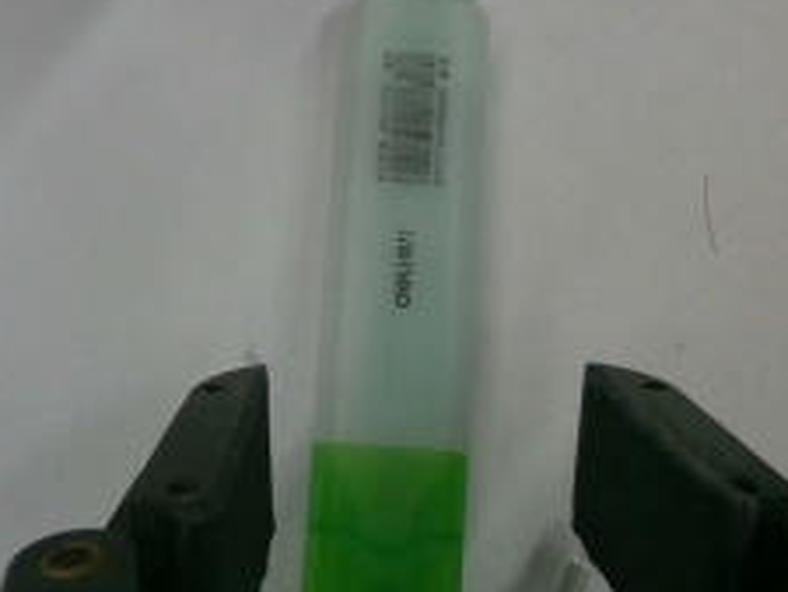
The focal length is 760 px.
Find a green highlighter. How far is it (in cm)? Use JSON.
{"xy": [383, 576], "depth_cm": 11.2}
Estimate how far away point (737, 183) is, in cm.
13.9
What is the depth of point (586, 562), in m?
0.13
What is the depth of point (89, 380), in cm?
13.2
